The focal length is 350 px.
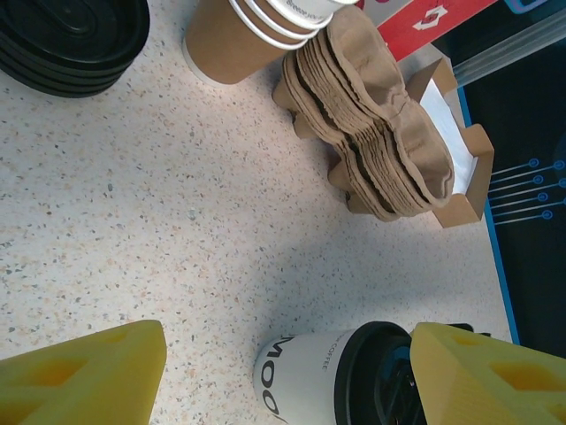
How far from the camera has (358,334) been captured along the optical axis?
0.22 meters

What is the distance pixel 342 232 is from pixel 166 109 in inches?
8.93

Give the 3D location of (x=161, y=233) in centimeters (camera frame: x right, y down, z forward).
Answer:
(-9.2, 1.6, 25.9)

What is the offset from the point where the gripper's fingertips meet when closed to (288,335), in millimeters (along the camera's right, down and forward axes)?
(4, 78, 221)

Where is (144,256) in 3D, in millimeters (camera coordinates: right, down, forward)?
(-100, 32, 247)

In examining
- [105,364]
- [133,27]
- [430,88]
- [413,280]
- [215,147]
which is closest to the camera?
[105,364]

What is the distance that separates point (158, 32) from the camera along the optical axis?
0.976 feet

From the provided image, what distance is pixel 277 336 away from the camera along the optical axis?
0.31m

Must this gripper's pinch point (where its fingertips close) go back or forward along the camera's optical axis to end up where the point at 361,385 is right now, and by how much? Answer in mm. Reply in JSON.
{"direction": "forward", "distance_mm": 105}

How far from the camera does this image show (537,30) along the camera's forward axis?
2.276 feet

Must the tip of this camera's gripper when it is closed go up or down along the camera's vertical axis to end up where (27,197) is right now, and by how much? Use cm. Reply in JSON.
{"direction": "up", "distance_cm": 4.3}

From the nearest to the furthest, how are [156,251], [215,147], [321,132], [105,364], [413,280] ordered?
[105,364], [156,251], [215,147], [321,132], [413,280]

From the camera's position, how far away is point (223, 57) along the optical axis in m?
0.28

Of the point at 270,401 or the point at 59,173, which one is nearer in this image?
the point at 59,173

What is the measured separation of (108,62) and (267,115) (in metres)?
0.18

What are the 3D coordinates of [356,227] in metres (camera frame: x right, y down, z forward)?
(0.089, 0.019, 0.415)

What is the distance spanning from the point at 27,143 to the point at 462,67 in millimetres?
878

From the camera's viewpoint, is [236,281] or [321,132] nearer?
[236,281]

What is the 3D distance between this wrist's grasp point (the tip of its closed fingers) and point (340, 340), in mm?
149

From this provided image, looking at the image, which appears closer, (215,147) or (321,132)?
(215,147)

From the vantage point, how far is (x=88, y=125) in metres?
0.24

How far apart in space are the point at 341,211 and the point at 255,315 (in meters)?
0.17

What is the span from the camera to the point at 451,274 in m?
0.55

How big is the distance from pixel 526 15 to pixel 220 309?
80.3 cm

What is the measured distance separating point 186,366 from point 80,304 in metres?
0.09

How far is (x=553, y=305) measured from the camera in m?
0.66

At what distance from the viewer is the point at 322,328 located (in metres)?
0.34
